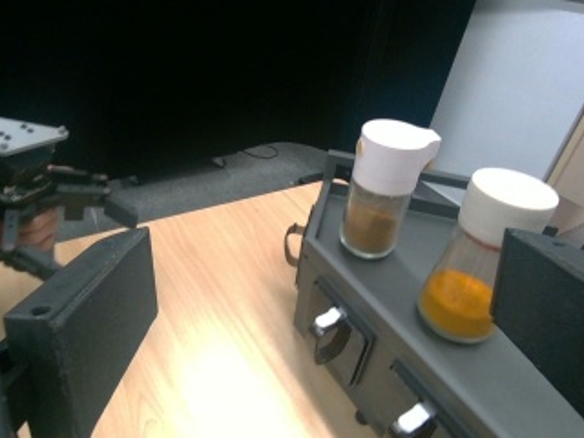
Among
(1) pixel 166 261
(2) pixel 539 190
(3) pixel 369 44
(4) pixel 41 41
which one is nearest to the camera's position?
(2) pixel 539 190

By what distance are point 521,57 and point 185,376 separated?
1658mm

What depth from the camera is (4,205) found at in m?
0.329

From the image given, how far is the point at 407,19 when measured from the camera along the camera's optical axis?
5.316 ft

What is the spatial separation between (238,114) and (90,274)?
1.722m

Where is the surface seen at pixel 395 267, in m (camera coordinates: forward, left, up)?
(0.402, -0.104, -0.049)

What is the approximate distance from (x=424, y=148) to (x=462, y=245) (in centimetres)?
8.9

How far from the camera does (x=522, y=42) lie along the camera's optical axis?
4.870 ft

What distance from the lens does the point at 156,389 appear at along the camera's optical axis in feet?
1.328

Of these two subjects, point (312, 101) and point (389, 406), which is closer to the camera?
point (389, 406)

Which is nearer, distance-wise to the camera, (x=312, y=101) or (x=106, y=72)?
(x=106, y=72)

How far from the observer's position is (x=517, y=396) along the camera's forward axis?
293 mm

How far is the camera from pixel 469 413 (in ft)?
0.853

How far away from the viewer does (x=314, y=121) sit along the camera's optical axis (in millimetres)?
1967

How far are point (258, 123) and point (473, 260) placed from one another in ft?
5.253

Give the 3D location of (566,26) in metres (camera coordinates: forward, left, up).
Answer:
(1.359, -0.939, 0.659)

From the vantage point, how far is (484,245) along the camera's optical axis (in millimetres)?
281

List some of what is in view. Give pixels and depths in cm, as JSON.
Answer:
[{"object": "rack", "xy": [411, 281], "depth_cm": 38.6}]
